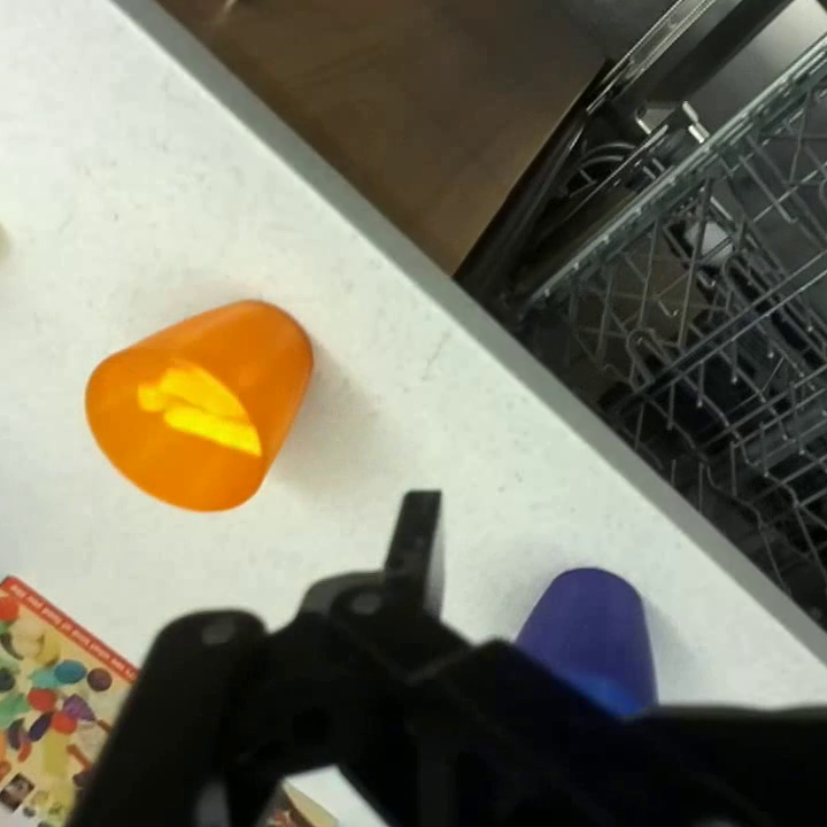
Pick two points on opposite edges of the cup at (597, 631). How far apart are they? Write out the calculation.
Physical span ≈ 6.4 cm
Edge pixels: (542, 595), (654, 670)
Span in pixels = √((654 − 542)² + (670 − 595)²) = 135 px
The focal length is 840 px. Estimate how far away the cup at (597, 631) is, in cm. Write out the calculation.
Distance = focal length × physical span ÷ span in pixels = 840 × 6.4 ÷ 135 = 39.8 cm
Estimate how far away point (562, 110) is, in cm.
75.7
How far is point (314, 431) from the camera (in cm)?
41.9
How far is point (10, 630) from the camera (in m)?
0.52
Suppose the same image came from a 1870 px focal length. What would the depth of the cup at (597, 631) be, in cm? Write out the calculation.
Distance = focal length × physical span ÷ span in pixels = 1870 × 6.4 ÷ 135 = 88.7 cm
